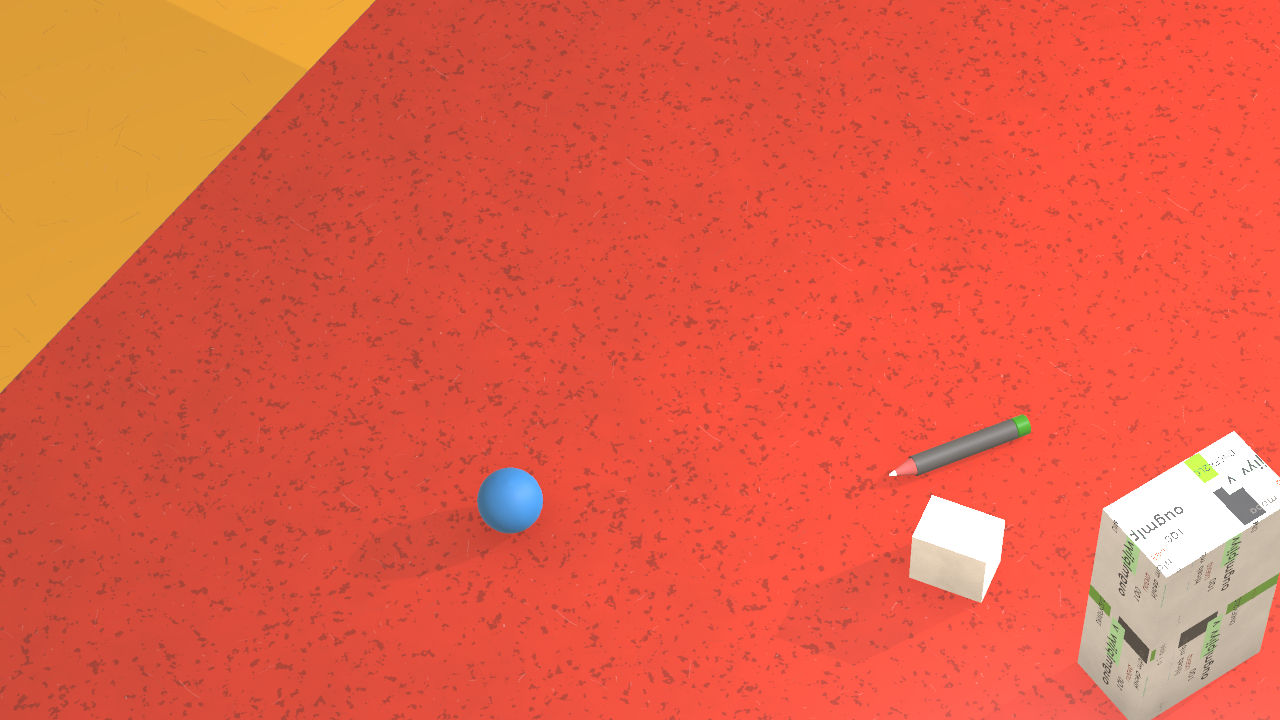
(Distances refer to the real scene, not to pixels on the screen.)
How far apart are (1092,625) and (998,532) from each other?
0.091 m

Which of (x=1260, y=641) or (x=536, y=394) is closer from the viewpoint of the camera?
(x=1260, y=641)

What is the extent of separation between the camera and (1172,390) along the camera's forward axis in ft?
6.832

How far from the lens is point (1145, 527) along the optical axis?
180.9 cm

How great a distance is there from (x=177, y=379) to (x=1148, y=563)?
693 mm

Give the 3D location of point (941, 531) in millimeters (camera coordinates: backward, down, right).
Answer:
(-1962, 109, 191)

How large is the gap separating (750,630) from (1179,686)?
272 millimetres

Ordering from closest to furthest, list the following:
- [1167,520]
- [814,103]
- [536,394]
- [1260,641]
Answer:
[1167,520], [1260,641], [536,394], [814,103]

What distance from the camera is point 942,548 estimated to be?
1.955 meters

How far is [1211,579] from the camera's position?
1.829 meters

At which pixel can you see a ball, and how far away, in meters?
(510,500), 1.994 meters

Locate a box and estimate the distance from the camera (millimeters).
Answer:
(1183, 579), 1804 millimeters

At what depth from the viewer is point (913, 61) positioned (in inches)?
89.36

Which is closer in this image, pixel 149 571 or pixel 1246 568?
pixel 1246 568

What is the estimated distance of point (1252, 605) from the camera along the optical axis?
189.5 centimetres

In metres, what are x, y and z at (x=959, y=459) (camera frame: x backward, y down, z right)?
(-2.045, 0.066, 0.211)

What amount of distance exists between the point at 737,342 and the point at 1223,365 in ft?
1.080

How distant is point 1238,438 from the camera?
1.845m

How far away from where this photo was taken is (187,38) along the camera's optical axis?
323.9cm
